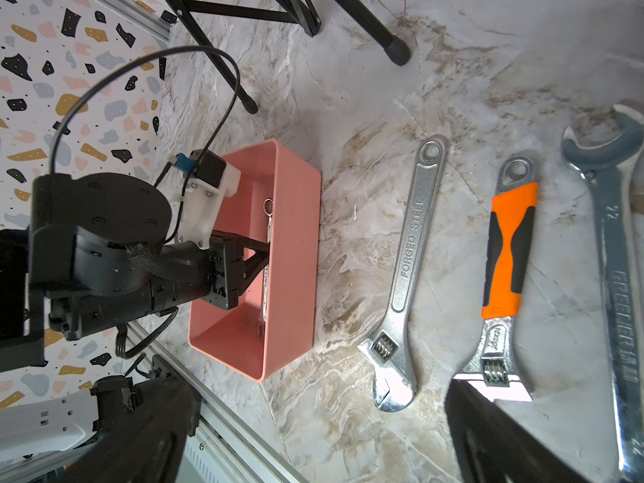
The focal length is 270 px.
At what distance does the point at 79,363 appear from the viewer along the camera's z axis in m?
0.69

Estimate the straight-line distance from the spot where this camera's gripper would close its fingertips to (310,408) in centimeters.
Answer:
27.7

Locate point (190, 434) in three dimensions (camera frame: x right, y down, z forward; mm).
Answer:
(-235, 323, 484)

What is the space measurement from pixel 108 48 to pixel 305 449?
886 mm

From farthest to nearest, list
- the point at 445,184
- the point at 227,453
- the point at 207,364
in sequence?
the point at 207,364 > the point at 227,453 > the point at 445,184

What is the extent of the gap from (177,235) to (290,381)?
22.2cm

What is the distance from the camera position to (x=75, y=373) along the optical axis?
0.69 m

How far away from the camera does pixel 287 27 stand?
0.40m

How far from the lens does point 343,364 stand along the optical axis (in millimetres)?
308

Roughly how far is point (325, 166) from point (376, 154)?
71mm

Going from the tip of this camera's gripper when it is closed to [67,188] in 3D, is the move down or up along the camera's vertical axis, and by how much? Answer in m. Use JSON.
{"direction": "up", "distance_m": 0.080}

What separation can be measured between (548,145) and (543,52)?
0.07 m

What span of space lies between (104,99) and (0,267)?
0.68 meters

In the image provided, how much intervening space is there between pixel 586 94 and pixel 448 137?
0.09 metres

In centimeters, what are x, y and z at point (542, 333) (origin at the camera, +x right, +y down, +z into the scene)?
(16.5, 6.4, 20.4)

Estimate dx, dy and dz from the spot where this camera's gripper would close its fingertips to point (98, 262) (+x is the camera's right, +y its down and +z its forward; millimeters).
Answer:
(-147, -38, 81)

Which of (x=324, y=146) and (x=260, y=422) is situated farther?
(x=260, y=422)

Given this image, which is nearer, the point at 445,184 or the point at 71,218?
the point at 71,218

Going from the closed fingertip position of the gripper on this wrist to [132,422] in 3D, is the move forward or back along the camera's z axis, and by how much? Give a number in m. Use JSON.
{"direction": "back", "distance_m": 0.023}

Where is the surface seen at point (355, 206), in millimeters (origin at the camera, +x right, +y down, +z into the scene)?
(38, -37, 311)

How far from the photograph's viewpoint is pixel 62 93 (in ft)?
1.96

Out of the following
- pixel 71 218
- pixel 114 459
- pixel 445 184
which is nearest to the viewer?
pixel 114 459

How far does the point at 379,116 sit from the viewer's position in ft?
0.98

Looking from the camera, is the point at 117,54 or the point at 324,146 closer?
the point at 324,146

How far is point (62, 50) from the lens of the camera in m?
0.59

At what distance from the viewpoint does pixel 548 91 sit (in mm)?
210

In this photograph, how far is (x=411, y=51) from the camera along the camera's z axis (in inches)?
10.99
